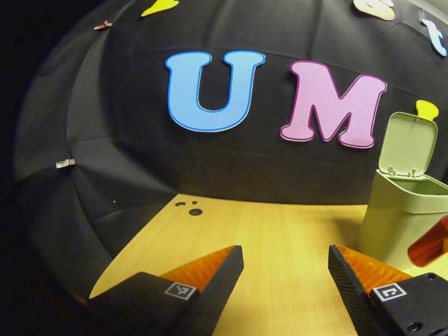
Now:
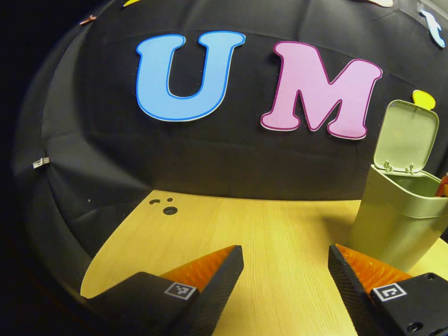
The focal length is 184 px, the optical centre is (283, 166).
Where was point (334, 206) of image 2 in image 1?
[346, 209]
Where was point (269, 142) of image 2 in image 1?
[288, 151]
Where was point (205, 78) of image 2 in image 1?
[232, 94]
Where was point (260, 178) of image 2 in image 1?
[279, 183]
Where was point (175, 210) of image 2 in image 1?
[200, 211]
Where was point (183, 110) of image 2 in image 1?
[212, 122]
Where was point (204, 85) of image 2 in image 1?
[231, 100]
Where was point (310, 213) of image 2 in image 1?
[324, 216]
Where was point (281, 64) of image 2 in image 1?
[297, 82]
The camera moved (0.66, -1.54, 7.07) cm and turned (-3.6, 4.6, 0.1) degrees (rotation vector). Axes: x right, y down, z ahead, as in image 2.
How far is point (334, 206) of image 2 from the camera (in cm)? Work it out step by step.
Same point in image 1: (346, 209)
Lens distortion: too large to triangulate
Depth by eye ≈ 69.1 cm
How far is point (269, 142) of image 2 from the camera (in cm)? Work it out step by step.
Same point in image 1: (288, 151)
Lens distortion: small
Without the rotation = (288, 151) rotated by (3.6, -4.6, -0.1) degrees = (273, 139)
Shift in x = 273 − 269 = 4 px, too small to triangulate
Depth by eye ≈ 53.7 cm
